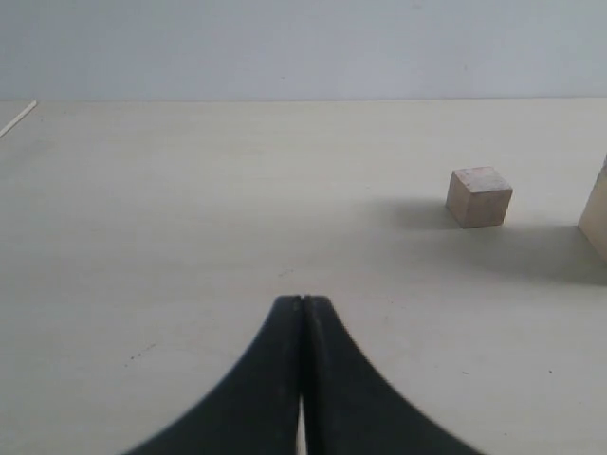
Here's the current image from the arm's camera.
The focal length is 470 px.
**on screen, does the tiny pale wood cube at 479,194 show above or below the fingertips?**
Above.

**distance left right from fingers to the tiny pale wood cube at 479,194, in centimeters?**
Right: 15.3 centimeters.

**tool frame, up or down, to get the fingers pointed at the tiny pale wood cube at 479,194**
Down.

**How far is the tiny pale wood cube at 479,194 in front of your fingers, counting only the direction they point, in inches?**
Around 11.3 inches.

